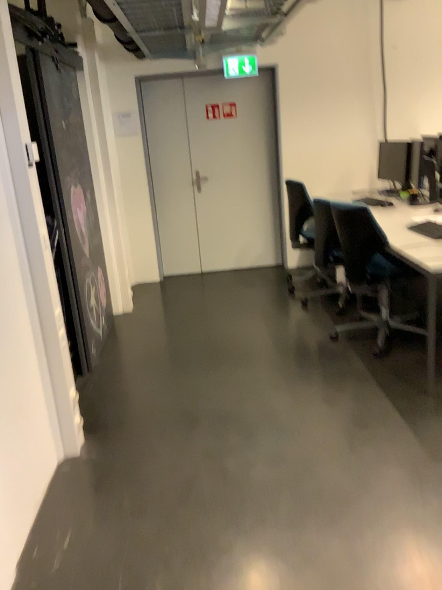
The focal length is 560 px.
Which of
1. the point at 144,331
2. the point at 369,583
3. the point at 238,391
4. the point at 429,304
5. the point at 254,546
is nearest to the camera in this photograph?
the point at 369,583

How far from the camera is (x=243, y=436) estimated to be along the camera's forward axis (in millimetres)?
2827

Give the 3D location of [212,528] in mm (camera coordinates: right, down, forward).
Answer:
(-33, 913, 2212)

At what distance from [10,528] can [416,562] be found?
4.86ft

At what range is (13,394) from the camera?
7.37 feet

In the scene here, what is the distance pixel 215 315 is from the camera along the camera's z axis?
15.0ft

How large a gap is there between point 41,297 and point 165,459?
97 cm

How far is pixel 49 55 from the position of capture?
12.7 ft

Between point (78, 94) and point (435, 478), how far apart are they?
3.41 meters

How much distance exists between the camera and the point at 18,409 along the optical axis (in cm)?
229

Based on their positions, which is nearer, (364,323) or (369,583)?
(369,583)

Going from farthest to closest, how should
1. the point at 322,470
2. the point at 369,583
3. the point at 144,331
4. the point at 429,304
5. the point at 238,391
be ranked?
the point at 144,331
the point at 238,391
the point at 429,304
the point at 322,470
the point at 369,583

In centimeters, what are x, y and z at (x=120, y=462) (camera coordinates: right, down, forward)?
(-48, 80, 270)

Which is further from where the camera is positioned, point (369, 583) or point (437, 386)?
point (437, 386)

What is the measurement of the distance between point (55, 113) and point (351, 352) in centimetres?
257

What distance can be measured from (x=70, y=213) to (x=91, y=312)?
31.1 inches

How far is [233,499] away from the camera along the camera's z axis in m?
2.37

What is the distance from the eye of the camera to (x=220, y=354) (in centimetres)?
382

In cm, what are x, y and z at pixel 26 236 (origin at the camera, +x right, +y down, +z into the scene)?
(-86, -26, 248)

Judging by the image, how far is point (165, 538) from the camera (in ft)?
7.14

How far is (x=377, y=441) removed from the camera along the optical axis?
8.80 feet

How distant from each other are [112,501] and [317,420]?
3.63 ft

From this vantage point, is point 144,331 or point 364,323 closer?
point 364,323
